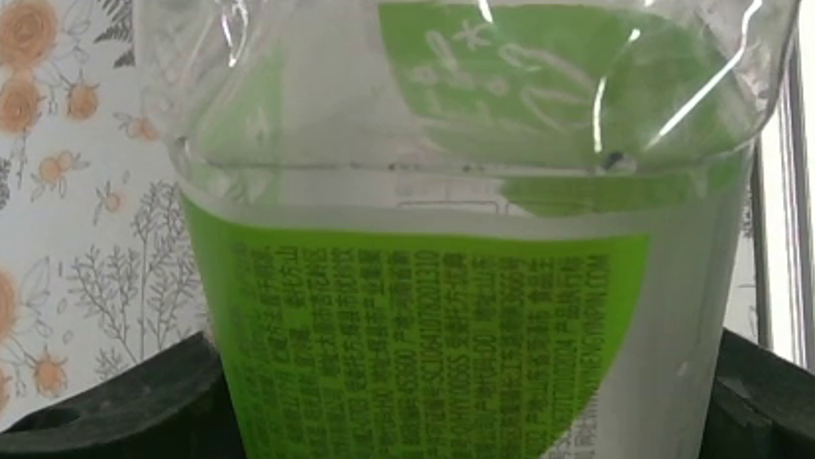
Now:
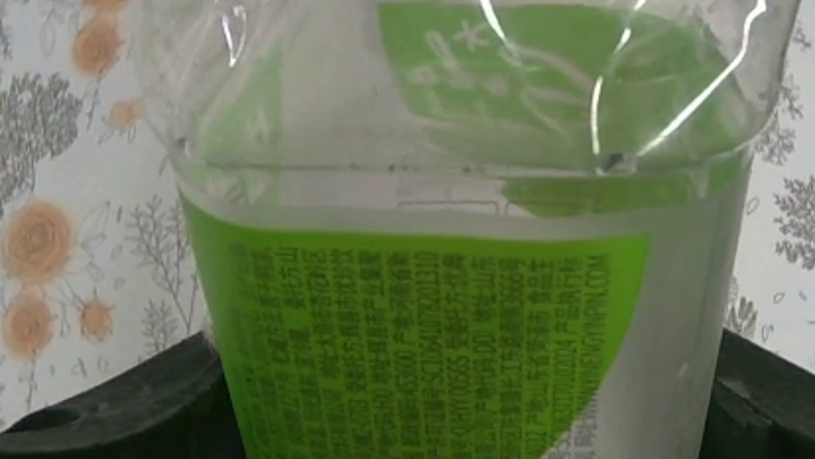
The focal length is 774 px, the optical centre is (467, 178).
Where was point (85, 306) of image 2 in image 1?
[38, 363]
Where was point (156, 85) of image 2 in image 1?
[79, 136]
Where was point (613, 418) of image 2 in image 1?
on the gripper
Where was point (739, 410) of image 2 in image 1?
on the gripper
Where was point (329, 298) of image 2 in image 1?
on the gripper
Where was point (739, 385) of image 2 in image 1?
on the gripper
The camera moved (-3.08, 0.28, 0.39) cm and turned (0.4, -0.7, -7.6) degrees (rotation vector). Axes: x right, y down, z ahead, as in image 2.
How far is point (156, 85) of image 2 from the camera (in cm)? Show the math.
In image 1: (79, 136)
Lens distortion: small
Corrected for the turn = (79, 136) rotated by (-0.4, 0.7, 7.6) degrees = (99, 92)
Disparity in x = 99 - 156 = -57 px
Pixels from centre = 99 - 467 = -368 px
Depth = (focal length * move right - pixels from centre * move ahead) / disparity = (774 * (-3.08) - (-368) * 0.39) / (-57) = (-2383.92 - (-143.52)) / (-57) = -2240.4 / (-57) = 39.3 cm
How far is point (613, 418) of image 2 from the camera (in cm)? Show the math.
In image 1: it moves with the camera, so can't triangulate
Estimated depth ~ 6.9 cm
